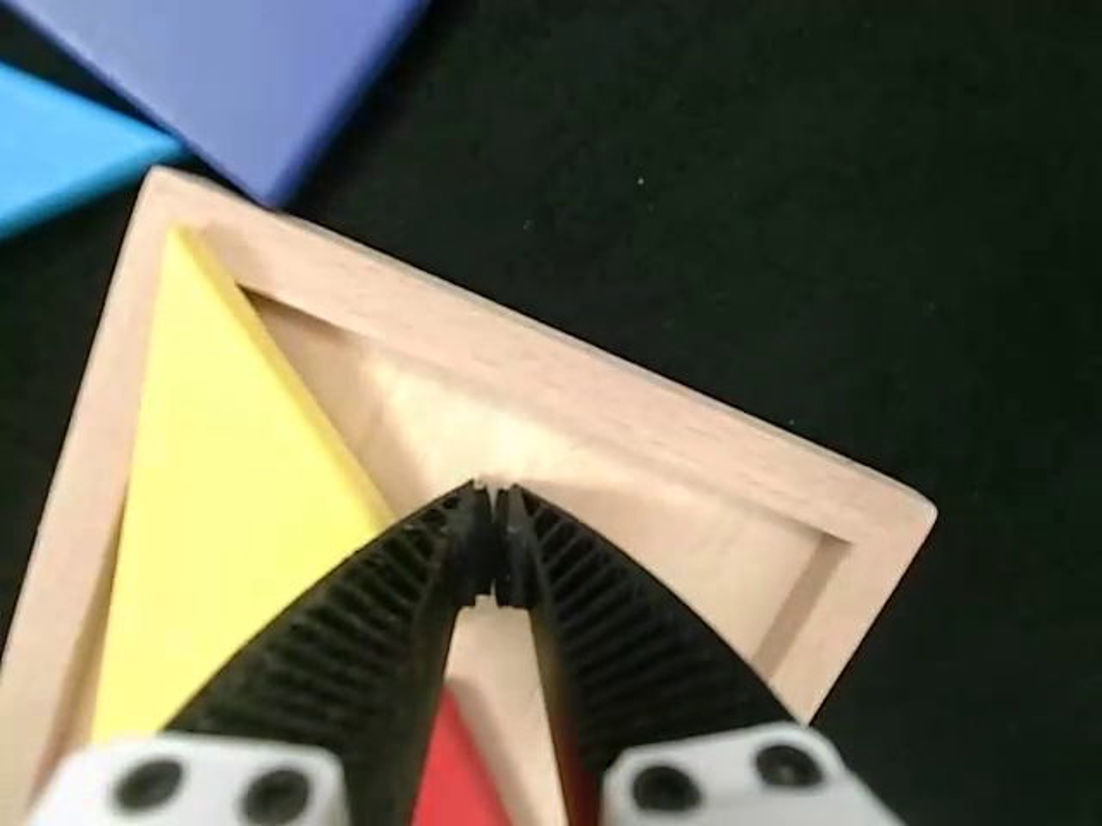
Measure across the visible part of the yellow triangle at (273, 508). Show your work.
True span ≈ 3.8 cm
Opposite edges: (127, 486), (386, 526)
Span in the image = √((386 - 127)² + (526 - 486)²) = 262 px
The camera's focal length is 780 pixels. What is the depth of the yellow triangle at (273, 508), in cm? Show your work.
Distance = focal length · true span / span in the image = 780 · 3.8 / 262 = 11.3 cm
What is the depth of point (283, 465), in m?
0.116
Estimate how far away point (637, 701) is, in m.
0.087
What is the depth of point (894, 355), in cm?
12.1
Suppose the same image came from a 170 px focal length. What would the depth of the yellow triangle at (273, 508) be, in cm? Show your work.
Distance = focal length · true span / span in the image = 170 · 3.8 / 262 = 2.5 cm
